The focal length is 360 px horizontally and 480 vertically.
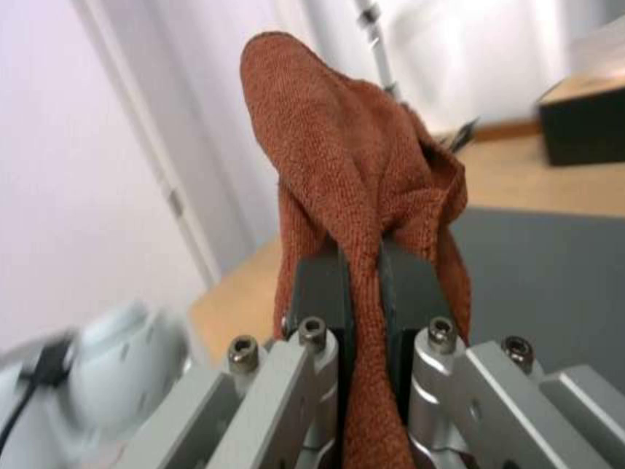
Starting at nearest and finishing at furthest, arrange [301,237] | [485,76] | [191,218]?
[301,237] → [485,76] → [191,218]

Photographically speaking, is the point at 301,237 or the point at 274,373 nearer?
the point at 274,373

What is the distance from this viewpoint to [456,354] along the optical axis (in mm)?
83

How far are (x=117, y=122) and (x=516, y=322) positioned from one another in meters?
1.068

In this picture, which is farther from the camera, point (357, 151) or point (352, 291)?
point (357, 151)

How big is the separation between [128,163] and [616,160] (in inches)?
43.42

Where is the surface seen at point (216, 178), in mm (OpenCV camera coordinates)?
(-249, -108, 944)

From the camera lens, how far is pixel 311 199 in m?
0.130

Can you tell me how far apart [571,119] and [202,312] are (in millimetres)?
681

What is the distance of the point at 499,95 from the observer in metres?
0.717

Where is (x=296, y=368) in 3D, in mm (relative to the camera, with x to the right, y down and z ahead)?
(-3, 21, 74)

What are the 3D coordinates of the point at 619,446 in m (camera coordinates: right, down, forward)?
(0.054, 0.028, 0.060)

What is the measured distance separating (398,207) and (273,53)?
0.079m

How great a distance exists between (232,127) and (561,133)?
0.747 metres

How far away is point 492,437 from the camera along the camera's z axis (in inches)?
2.66

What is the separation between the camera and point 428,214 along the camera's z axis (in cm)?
14.0

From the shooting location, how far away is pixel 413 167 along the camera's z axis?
0.148 meters

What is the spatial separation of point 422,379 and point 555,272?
0.364 m

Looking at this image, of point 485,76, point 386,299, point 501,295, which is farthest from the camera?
point 485,76

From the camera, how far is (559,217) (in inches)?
16.82

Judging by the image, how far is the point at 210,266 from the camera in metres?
0.905

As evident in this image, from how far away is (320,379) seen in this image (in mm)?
83
